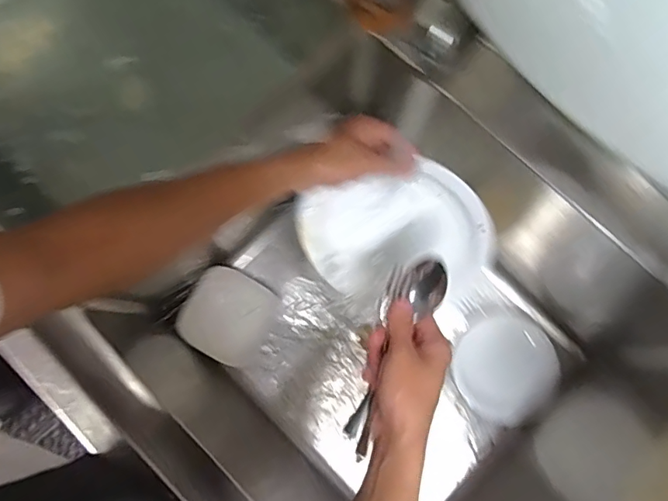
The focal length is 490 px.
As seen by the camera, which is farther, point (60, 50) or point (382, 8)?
point (60, 50)

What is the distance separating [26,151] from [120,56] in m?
0.303

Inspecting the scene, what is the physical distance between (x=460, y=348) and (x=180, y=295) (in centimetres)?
51.8

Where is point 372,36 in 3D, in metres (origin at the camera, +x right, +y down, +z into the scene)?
(0.049, -0.275, 0.627)

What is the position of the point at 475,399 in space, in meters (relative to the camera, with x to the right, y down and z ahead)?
(0.263, 0.275, 0.906)

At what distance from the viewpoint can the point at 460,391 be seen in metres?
0.917

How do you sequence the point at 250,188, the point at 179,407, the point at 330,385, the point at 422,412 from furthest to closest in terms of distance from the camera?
1. the point at 330,385
2. the point at 179,407
3. the point at 250,188
4. the point at 422,412

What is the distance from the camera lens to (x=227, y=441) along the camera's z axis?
819 millimetres

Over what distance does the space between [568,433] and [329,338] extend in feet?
1.442

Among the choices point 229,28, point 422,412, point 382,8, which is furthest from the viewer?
point 229,28

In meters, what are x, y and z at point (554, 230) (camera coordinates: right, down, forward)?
(0.400, -0.036, 0.888)

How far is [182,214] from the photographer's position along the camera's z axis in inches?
17.43

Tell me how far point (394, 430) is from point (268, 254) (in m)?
0.565

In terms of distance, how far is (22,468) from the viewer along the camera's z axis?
11.08 inches

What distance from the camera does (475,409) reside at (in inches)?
35.57

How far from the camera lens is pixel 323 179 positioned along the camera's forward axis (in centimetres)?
50.9

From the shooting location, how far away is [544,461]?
83.1 centimetres

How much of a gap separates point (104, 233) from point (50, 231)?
4.0 centimetres

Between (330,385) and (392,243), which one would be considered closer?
(392,243)

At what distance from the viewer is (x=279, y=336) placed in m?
0.924

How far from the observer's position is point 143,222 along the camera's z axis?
41.8 cm

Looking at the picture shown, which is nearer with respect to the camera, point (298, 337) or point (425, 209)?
point (425, 209)

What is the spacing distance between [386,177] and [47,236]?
0.325 meters
